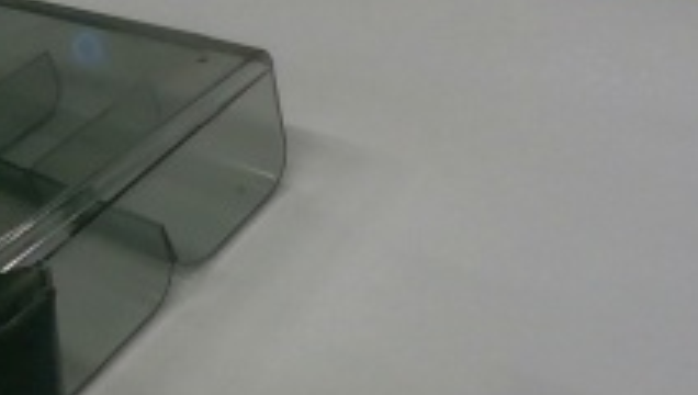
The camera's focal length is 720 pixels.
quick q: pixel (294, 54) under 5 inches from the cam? no
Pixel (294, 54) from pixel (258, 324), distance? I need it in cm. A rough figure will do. 16 centimetres
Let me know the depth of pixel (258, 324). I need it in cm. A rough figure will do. 21 centimetres
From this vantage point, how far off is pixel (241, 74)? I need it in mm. 221 millimetres
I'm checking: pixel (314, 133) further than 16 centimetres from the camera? yes
